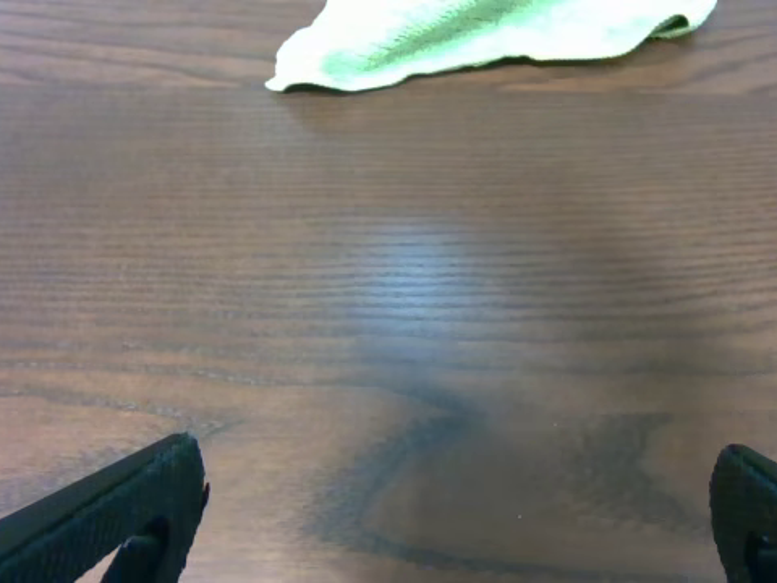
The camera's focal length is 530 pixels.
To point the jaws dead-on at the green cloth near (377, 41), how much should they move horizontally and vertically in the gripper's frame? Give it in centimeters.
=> 3.9 centimeters left / 7.5 centimeters up
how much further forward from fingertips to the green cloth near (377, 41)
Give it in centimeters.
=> 21.6 centimeters
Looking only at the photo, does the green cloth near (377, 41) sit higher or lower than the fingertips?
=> higher
